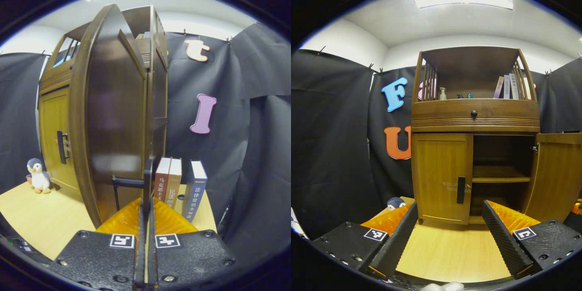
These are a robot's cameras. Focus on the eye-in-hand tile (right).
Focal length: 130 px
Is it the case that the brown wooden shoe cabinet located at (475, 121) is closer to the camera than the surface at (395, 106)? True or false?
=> true
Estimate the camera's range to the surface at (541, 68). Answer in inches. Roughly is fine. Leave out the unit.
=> 30
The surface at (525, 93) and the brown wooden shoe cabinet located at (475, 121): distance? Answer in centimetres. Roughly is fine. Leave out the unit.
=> 34
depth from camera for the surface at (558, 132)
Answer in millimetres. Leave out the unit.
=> 792
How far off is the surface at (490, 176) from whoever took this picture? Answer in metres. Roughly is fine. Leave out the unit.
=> 0.52
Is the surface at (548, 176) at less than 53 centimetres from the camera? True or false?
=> true
